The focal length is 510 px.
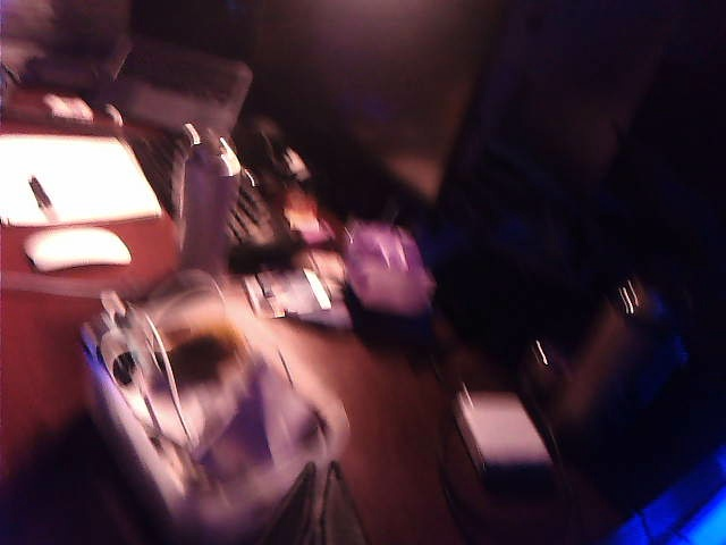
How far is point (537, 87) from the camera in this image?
1.235m

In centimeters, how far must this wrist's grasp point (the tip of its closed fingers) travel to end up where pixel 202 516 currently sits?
30.9

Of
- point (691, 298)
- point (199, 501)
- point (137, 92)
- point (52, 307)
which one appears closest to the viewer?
point (199, 501)

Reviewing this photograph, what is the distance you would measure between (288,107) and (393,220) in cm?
36.7

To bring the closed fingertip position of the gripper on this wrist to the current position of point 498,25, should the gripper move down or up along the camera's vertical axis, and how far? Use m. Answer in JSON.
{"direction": "up", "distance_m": 0.346}

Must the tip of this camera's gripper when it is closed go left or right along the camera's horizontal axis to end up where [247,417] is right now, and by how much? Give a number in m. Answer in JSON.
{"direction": "left", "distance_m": 0.083}

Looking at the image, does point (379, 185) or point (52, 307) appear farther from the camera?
point (379, 185)

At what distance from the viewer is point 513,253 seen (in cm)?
98.3

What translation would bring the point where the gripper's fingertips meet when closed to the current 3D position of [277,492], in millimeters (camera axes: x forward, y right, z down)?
(286, -59, 126)

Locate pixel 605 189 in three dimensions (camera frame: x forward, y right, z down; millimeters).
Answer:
(1128, 513, -178)

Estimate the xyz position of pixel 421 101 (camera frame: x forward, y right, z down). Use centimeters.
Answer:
(77.4, 7.8, -25.3)

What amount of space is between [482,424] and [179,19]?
1182 millimetres

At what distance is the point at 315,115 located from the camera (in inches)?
40.08

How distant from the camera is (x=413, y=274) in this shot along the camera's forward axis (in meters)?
0.689

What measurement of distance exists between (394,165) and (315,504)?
0.783 metres

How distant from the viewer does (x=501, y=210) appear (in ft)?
3.741

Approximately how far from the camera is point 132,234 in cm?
78.1

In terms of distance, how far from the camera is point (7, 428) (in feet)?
1.510

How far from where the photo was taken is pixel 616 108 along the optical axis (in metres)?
1.106

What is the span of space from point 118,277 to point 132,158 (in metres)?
0.394

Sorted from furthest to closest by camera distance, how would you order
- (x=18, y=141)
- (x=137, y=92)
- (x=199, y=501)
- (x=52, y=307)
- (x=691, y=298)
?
1. (x=137, y=92)
2. (x=18, y=141)
3. (x=52, y=307)
4. (x=691, y=298)
5. (x=199, y=501)

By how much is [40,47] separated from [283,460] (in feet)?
4.478

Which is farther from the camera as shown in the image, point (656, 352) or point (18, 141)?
point (18, 141)

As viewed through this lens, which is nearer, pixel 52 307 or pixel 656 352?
pixel 656 352

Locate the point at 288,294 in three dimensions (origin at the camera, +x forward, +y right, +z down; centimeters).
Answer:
(72.7, -11.4, 3.4)

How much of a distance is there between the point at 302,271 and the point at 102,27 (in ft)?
3.154

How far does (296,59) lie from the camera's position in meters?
1.059
